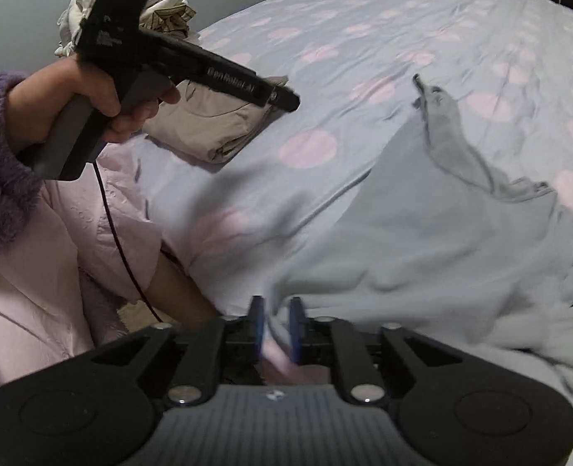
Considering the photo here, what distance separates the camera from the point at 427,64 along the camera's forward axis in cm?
43.2

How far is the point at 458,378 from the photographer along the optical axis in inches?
2.27

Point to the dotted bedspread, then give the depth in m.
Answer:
[366, 12], 0.633 m

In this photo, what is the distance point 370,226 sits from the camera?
0.288 metres

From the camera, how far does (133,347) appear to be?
73mm

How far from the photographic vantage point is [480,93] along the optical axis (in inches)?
14.45

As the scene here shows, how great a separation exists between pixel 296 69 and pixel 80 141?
1.374ft

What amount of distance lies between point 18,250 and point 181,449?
280 mm

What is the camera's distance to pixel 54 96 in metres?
0.152

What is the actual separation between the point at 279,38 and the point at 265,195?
48.0cm

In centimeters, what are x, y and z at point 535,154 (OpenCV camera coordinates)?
(31.3, -9.6, 28.9)

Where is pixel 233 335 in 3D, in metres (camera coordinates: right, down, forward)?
(-0.016, 0.032, 0.091)

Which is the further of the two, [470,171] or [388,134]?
[388,134]

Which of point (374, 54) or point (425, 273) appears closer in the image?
point (425, 273)

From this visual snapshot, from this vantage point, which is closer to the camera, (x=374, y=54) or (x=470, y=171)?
(x=470, y=171)

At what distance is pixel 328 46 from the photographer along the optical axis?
52.9 centimetres

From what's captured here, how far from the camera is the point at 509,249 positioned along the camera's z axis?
0.240 metres

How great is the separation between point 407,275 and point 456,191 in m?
0.115
